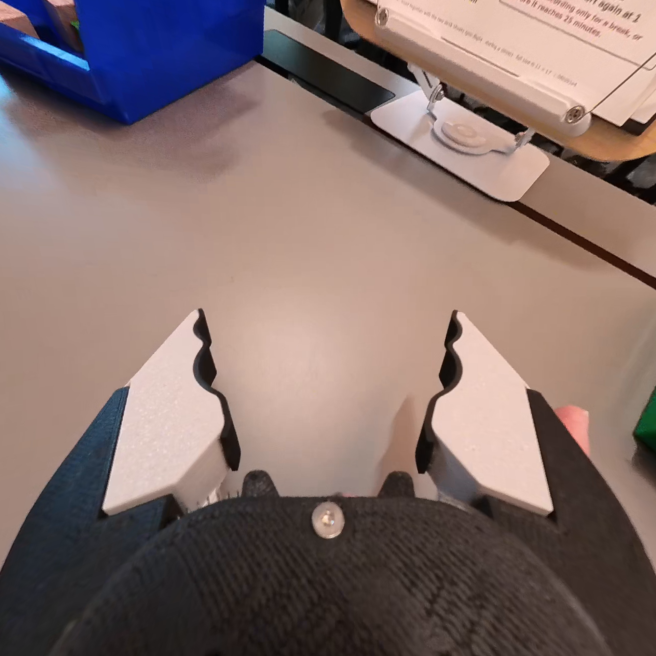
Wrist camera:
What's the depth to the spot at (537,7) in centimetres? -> About 21.5 cm.
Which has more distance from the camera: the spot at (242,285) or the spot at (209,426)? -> The spot at (242,285).
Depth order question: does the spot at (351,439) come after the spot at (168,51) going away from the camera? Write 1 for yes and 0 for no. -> 0
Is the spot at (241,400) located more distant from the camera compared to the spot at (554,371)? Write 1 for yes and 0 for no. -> 0
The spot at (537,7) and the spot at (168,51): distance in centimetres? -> About 34.2 cm.
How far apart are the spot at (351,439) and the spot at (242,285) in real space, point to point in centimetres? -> About 14.2 cm.
